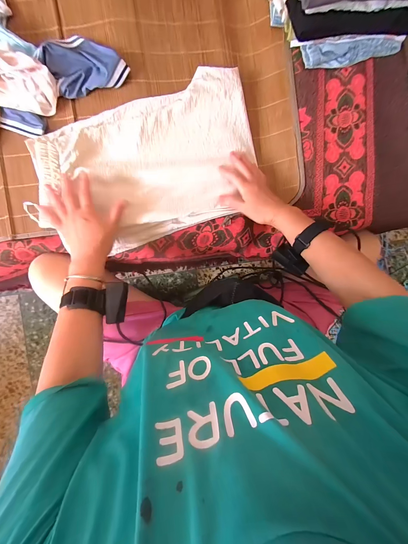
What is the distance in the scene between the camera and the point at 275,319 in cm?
29.3

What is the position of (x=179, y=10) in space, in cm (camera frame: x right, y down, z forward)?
(-5.2, -56.4, 47.9)

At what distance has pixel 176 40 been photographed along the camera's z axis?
48.0 centimetres

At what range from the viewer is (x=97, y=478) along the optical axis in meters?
0.171

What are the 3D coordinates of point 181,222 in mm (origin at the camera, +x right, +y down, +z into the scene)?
(-47, -105, 470)

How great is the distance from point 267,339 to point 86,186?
408 mm

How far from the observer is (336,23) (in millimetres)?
429

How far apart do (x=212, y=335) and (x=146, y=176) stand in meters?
0.347

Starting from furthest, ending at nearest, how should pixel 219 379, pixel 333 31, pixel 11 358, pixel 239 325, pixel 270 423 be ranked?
pixel 11 358, pixel 333 31, pixel 239 325, pixel 219 379, pixel 270 423

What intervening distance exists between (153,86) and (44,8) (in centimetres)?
26.1

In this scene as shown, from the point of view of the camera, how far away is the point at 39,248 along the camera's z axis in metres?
0.464

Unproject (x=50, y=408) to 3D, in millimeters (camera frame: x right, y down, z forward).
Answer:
(-176, 155, 254)

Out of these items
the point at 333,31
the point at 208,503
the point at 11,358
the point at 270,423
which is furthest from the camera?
the point at 11,358

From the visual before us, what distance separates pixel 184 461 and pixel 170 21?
748mm

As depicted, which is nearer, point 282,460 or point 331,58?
point 282,460

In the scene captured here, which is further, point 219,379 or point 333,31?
point 333,31

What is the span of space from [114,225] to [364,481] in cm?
44.1

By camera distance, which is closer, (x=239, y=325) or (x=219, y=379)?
(x=219, y=379)

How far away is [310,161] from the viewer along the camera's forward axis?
48.5 centimetres

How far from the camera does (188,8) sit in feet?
1.583

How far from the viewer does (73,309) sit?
0.339 m

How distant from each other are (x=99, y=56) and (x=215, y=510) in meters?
0.688

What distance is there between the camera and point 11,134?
45.7cm
